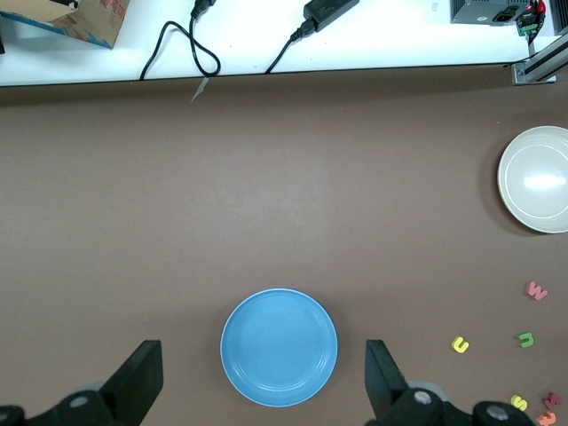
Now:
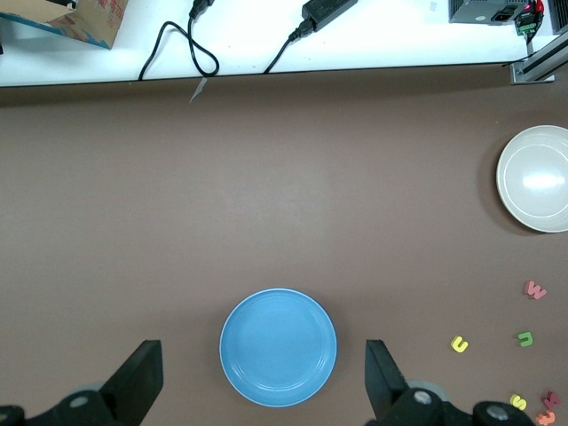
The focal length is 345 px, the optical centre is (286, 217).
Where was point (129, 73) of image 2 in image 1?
[130, 72]
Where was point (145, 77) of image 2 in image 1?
[146, 77]
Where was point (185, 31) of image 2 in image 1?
[187, 31]
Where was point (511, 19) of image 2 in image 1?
[513, 20]
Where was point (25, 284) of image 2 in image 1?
[26, 283]
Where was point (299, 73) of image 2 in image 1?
[300, 73]
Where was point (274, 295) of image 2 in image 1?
[275, 296]
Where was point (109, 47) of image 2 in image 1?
[111, 47]
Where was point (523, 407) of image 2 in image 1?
[523, 408]
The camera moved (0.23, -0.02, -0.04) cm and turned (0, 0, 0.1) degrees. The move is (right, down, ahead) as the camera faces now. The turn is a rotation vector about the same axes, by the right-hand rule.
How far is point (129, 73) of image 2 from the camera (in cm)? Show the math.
In image 1: (130, 72)
Lens distortion: small
With the camera's turn undone = (130, 72) rotated by (0, 0, -0.1) degrees = (130, 72)
Disparity in x = 130 - 129 = 1 px, too small to triangulate
Depth ≈ 61.4 cm
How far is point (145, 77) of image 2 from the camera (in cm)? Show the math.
In image 1: (146, 77)
Lens distortion: small
With the camera's turn undone = (146, 77) rotated by (0, 0, -0.1) degrees = (146, 77)
Disparity in x = 146 - 145 = 1 px, too small to triangulate
Depth ≈ 61.7 cm
